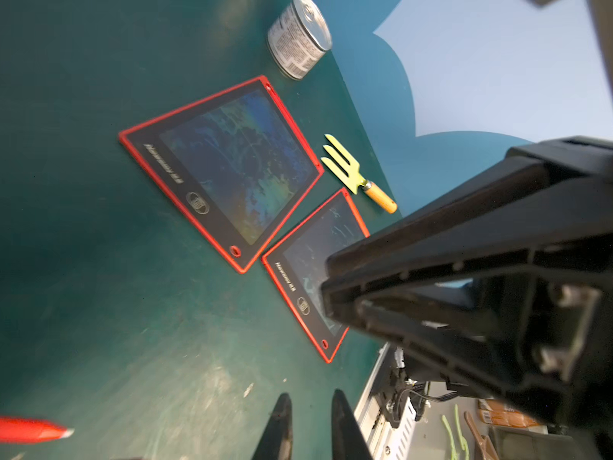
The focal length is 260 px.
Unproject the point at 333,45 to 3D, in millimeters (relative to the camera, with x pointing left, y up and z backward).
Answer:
(-57, 355, -565)

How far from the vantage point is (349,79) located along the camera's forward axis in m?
0.57

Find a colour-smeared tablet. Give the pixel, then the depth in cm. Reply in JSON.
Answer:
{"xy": [227, 171], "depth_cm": 26.9}

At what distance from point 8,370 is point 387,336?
0.19m

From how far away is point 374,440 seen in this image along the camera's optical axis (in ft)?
1.01

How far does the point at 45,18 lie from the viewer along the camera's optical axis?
0.644 feet

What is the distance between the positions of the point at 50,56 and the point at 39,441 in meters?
0.23

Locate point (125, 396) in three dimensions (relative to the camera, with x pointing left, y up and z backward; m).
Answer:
(0.115, -0.099, -0.159)

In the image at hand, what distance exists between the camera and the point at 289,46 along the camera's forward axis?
0.37 meters

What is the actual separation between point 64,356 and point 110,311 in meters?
0.03

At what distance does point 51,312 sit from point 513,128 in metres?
0.66

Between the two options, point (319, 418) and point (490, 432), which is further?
point (490, 432)

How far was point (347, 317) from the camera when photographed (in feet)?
0.30

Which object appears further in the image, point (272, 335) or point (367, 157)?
point (367, 157)

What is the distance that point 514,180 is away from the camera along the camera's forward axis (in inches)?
3.15

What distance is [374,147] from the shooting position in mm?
599

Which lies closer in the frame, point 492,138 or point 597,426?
point 597,426

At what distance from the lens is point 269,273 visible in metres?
0.27

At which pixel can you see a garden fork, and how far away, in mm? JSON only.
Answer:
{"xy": [351, 171], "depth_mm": 451}
